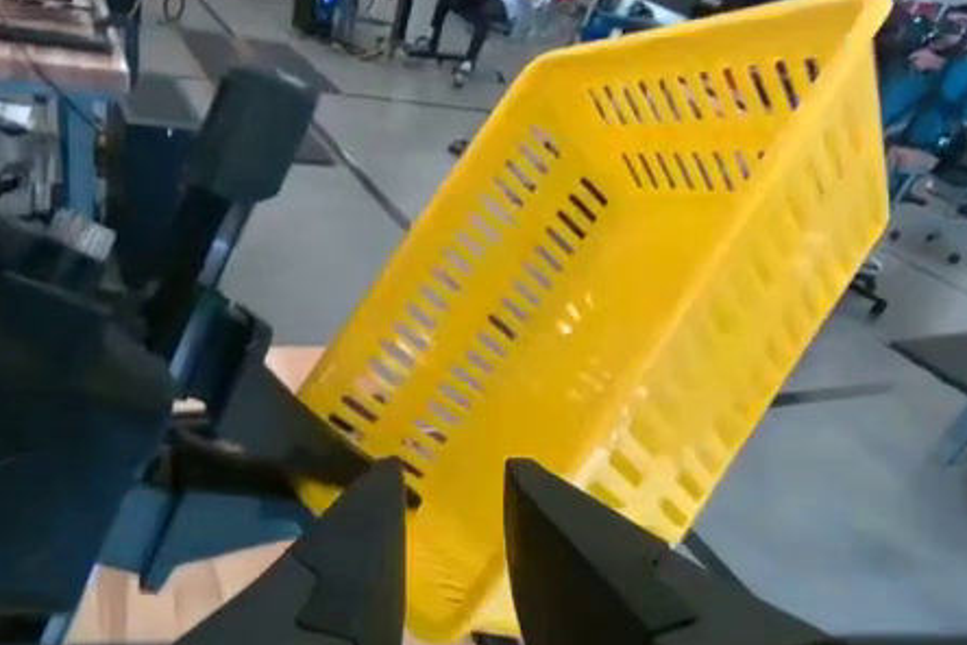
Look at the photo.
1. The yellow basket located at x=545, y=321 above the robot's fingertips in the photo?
yes
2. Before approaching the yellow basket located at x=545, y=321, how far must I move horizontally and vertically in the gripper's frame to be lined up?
right by 0.055 m, down by 0.027 m
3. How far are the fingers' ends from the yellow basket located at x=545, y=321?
0.203 m
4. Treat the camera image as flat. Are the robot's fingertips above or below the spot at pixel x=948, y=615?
above
